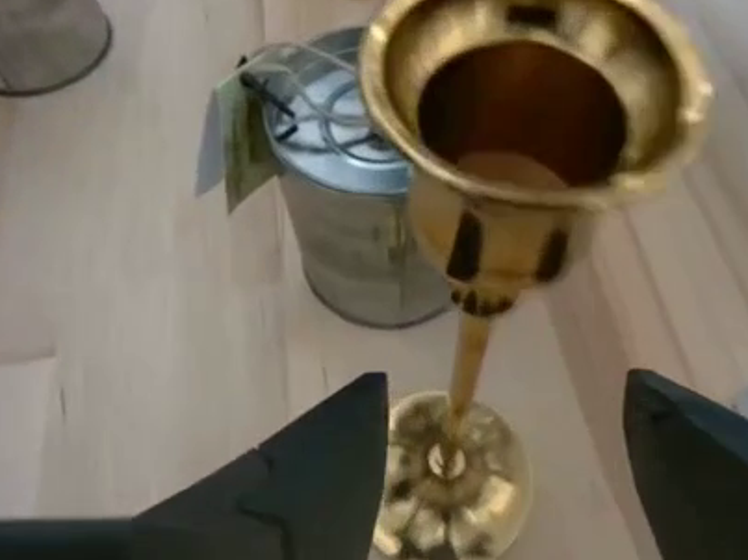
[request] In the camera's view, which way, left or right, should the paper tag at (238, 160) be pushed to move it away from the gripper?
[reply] left
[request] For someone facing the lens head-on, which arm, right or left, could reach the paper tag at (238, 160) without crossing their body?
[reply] right
